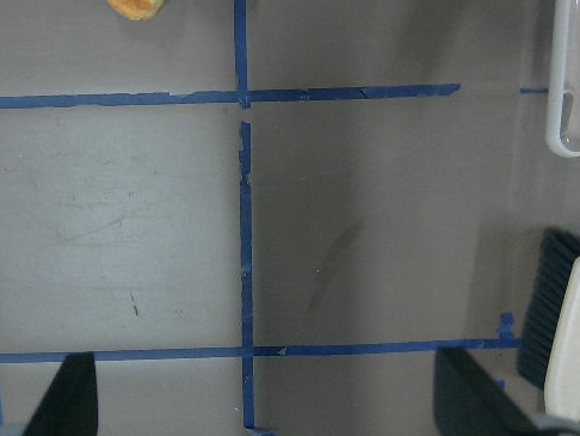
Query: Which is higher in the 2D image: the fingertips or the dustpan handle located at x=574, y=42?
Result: The dustpan handle located at x=574, y=42 is higher in the 2D image.
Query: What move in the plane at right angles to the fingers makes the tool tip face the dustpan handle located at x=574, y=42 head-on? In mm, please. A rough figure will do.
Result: Shift 243 mm to the right and 120 mm up.
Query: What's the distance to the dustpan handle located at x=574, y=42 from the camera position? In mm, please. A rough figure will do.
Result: It's 398 mm away.
